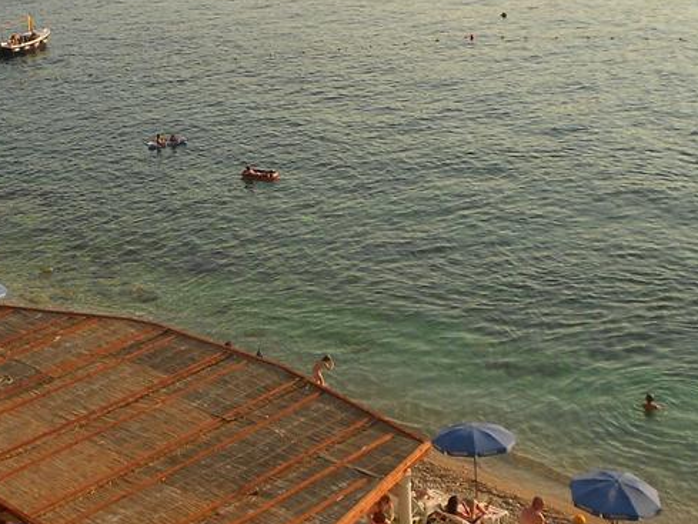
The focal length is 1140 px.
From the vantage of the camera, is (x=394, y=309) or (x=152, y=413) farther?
(x=394, y=309)

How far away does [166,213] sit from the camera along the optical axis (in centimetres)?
3592

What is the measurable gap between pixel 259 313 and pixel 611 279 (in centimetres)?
924

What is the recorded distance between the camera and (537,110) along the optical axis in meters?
44.9

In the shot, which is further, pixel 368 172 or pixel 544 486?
pixel 368 172

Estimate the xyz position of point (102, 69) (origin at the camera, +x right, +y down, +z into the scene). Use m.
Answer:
(-11.91, -9.28, 53.48)

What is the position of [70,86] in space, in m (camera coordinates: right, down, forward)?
(-12.79, -8.04, 50.78)

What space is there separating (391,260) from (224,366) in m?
15.6

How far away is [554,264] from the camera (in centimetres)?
3183

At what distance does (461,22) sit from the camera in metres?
59.0

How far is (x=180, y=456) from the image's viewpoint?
14671mm

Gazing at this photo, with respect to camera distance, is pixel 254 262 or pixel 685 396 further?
pixel 254 262

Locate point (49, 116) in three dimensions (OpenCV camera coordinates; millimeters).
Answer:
(-12584, -6067, 46372)

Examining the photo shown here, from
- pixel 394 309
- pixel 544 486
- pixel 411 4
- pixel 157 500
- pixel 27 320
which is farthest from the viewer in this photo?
pixel 411 4

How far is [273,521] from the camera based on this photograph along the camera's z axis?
13442mm

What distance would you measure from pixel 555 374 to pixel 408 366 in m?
3.23

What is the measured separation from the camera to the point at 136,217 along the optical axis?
35605 mm

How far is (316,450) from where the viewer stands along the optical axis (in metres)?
14.9

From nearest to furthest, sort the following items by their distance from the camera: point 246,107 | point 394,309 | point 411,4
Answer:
point 394,309
point 246,107
point 411,4

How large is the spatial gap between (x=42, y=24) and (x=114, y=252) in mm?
35511

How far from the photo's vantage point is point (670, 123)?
4287 cm

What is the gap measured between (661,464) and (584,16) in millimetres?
39245

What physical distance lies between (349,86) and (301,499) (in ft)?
120
